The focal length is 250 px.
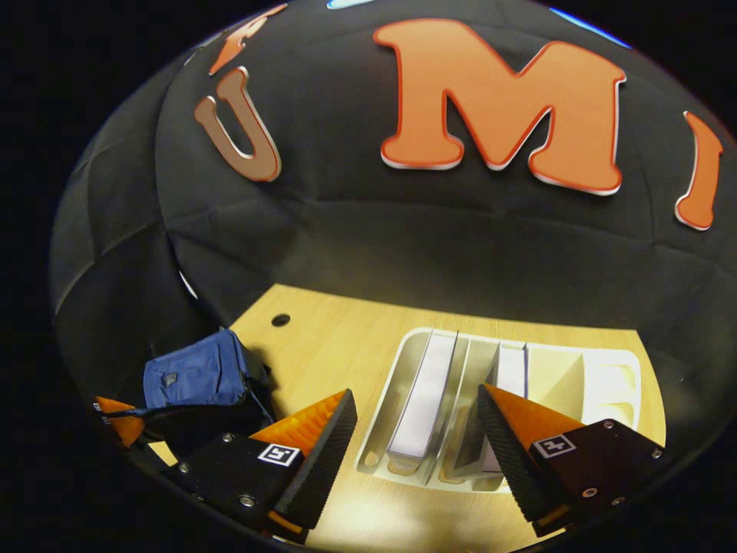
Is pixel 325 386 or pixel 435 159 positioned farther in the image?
pixel 325 386

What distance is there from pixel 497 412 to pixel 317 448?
3.50 inches

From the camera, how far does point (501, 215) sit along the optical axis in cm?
33.2

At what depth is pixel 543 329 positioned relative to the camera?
18.44 inches

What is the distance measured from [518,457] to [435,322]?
50.9 centimetres

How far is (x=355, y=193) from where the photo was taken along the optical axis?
40.7 cm

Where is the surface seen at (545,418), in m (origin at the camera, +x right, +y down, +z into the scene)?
(0.080, 0.077, 0.074)

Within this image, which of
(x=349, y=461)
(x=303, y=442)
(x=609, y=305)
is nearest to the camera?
(x=303, y=442)

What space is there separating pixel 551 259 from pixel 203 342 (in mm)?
694

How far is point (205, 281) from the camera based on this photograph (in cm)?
73.5

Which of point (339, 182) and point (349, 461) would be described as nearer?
point (349, 461)

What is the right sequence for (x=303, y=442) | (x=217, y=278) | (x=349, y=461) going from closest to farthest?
1. (x=303, y=442)
2. (x=349, y=461)
3. (x=217, y=278)

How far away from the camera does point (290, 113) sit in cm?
30.8

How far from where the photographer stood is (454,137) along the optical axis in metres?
0.267

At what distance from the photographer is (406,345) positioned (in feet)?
1.006

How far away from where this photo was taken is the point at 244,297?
2.610 ft

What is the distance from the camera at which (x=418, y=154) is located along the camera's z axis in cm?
30.8

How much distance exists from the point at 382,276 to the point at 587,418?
497 millimetres

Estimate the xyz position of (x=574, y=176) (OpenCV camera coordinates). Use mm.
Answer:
(266, -159, 217)

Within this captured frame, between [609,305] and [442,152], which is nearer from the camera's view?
[442,152]

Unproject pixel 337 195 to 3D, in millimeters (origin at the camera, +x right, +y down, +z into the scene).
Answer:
(-60, -165, 423)

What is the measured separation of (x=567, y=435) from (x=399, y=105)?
1.289 feet

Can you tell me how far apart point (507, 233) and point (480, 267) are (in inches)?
4.01
